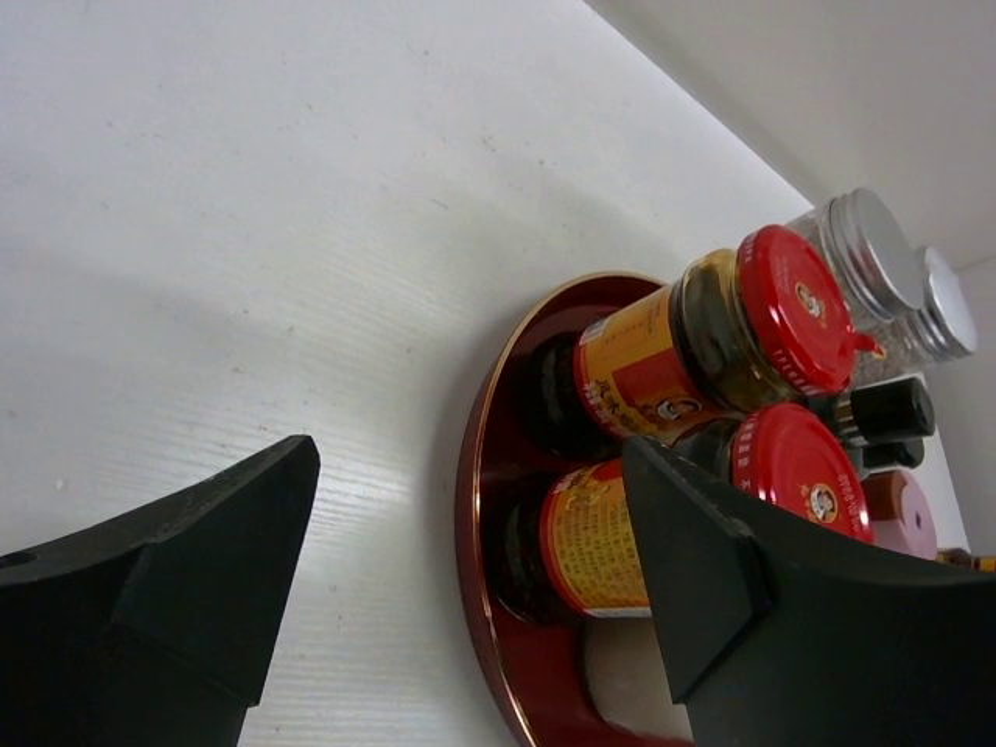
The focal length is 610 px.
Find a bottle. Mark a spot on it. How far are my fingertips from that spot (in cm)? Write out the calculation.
Where the fingertips would meet: at (467, 450), depth ~ 14.9 cm
Bottle: at (883, 413), depth ~ 24.0 cm
Ahead = object depth - fingertip depth = 24.0 - 14.9 = 9.1 cm
Right of the fingertips ~ 16.3 cm
Down from the fingertips ~ -0.4 cm
Total distance = sqrt(ahead**2 + right**2 + down**2) = sqrt(9.1**2 + 16.3**2 + (-0.4)**2) = 18.7 cm
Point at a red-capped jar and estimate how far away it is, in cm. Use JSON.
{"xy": [752, 333], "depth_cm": 20.4}
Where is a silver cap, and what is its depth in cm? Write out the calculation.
Position in the image: (880, 263)
Edge pixels: (845, 194), (904, 313)
Size in the image = sqrt((904 - 845)**2 + (313 - 194)**2) = 133 px
Physical size ~ 5.5 cm
Distance = focal length * physical size / size in the image = 610 * 5.5 / 133 = 25.2 cm
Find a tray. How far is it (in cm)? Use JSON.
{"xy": [531, 662], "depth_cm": 26.0}
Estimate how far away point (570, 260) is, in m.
0.369
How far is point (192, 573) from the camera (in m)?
0.086
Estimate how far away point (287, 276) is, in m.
0.250
